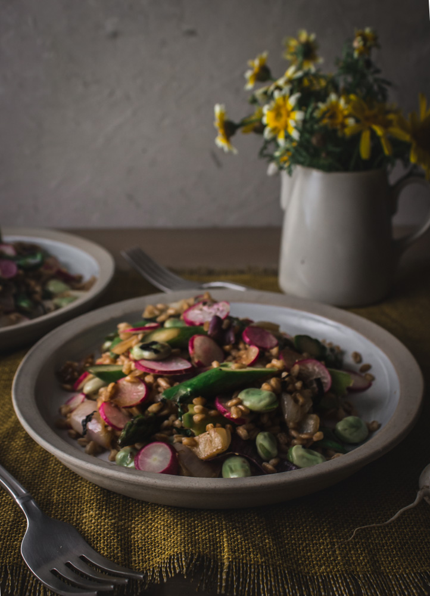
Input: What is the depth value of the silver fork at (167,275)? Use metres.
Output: 0.735 metres
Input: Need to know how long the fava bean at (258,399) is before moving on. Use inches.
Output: 0.9 inches
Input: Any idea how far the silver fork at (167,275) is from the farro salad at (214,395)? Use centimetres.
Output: 27.0 centimetres
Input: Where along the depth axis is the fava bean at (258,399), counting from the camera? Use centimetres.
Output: 46.1 centimetres
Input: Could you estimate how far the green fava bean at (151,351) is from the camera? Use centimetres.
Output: 49.8 centimetres
